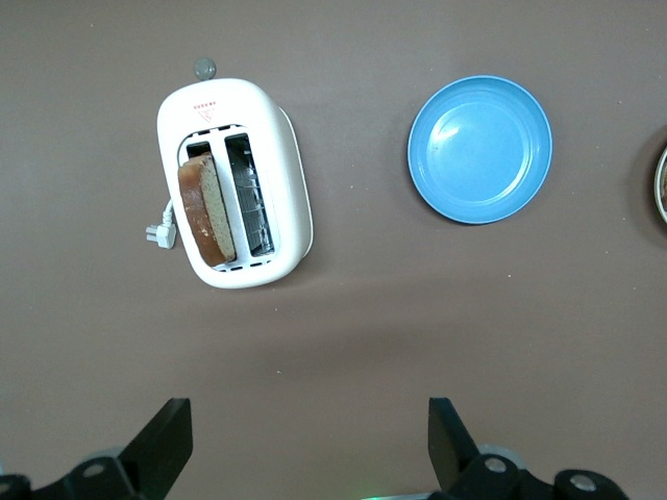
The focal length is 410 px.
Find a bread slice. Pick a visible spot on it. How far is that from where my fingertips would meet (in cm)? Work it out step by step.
Where the fingertips would meet: pixel (311, 407), depth ~ 16.4 cm
Bread slice: pixel (198, 176), depth ~ 36.5 cm
Forward = object depth - fingertip depth = 36.5 - 16.4 = 20.1 cm
Right of the fingertips ~ -11.5 cm
Down from the fingertips ~ -13.3 cm
Straight-line distance = sqrt(forward**2 + right**2 + down**2) = sqrt(20.1**2 + (-11.5)**2 + (-13.3)**2) = 26.7 cm
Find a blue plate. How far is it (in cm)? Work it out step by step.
Location: (480, 146)
Edges: (427, 202), (531, 97)
Apparent size = sqrt((531 - 427)**2 + (202 - 97)**2) = 148 px
Real size ~ 19.6 cm
Distance from the camera = focal length * real size / apparent size = 410 * 19.6 / 148 = 54.3 cm
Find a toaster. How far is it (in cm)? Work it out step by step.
Location: (225, 119)
Edges: (213, 79), (258, 284)
Apparent size = sqrt((258 - 213)**2 + (284 - 79)**2) = 210 px
Real size ~ 21.9 cm
Distance from the camera = focal length * real size / apparent size = 410 * 21.9 / 210 = 42.8 cm
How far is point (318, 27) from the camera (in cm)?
54.9
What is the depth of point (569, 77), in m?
0.556
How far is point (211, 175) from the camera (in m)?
0.400
